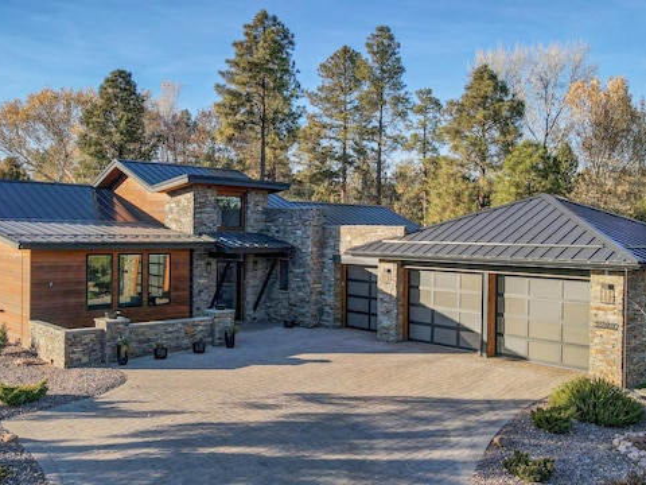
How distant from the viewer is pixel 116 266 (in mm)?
15727

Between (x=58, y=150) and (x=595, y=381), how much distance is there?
37559mm

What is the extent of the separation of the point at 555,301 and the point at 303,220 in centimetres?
883

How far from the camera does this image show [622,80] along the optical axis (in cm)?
3096

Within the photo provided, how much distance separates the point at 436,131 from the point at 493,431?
2703 cm

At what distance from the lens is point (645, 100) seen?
31.1 meters

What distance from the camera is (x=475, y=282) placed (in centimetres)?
1488

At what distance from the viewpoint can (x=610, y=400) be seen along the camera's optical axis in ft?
32.0

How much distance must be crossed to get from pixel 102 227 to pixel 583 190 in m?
24.9

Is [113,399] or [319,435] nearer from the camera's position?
[319,435]

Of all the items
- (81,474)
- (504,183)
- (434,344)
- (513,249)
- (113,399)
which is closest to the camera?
(81,474)

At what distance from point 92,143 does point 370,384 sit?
2858 centimetres

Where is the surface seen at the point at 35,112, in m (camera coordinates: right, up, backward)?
(-19.46, 8.79, -37.46)

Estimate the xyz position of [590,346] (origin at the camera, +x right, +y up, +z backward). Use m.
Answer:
(5.87, -2.29, -12.43)

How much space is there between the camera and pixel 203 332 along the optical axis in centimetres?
1510

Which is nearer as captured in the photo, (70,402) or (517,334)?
(70,402)

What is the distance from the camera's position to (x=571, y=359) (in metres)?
13.2

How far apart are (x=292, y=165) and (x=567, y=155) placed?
1780cm

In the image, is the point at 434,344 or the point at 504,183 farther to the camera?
the point at 504,183

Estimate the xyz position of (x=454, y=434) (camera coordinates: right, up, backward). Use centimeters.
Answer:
(210, -307, -901)

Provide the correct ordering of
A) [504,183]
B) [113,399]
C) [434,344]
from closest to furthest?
[113,399] < [434,344] < [504,183]

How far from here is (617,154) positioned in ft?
102

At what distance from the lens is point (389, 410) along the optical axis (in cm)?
1016
